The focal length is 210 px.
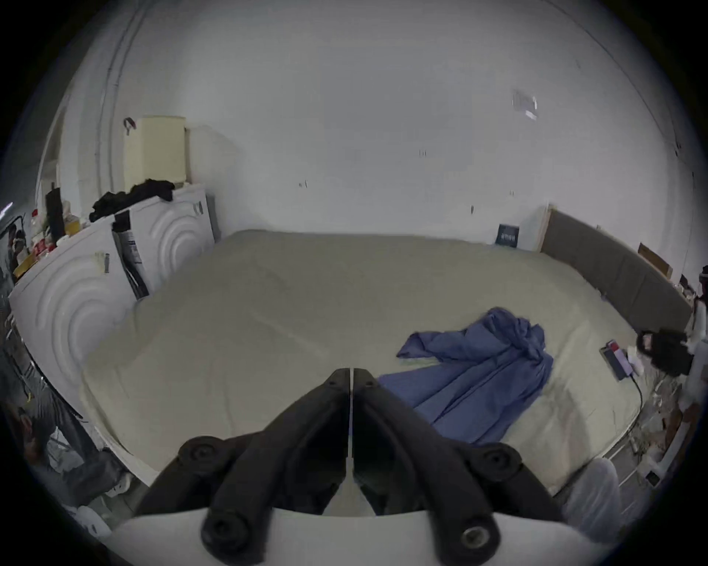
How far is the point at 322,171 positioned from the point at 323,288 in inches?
29.76

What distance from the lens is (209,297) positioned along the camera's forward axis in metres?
0.52

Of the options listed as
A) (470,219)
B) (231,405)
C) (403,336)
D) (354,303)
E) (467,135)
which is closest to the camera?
(231,405)

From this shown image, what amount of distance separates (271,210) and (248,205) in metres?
0.16

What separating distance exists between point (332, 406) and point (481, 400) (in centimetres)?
33.6

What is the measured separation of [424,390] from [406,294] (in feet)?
0.93

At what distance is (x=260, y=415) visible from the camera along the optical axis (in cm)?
27.0

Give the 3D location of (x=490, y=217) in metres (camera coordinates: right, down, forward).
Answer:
(0.838, -0.411, 1.073)

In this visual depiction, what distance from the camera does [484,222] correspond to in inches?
42.99

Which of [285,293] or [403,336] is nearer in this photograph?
[403,336]

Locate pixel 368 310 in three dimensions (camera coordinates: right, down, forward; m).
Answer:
(0.033, 0.063, 0.494)

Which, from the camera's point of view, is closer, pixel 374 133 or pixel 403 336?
pixel 403 336

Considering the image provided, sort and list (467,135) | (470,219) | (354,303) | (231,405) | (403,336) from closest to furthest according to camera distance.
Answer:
(231,405) → (403,336) → (354,303) → (467,135) → (470,219)

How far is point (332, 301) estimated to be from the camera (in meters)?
0.52

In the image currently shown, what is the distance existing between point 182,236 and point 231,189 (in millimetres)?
421

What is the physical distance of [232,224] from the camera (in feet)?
3.84

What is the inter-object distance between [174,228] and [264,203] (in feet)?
1.75

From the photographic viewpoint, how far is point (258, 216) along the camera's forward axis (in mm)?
1145

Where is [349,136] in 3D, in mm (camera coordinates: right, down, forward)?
(-24, -759, 903)

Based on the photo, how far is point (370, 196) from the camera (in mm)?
1069

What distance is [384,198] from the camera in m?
1.07

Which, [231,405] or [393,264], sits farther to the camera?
[393,264]

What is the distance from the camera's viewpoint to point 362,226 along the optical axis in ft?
3.79
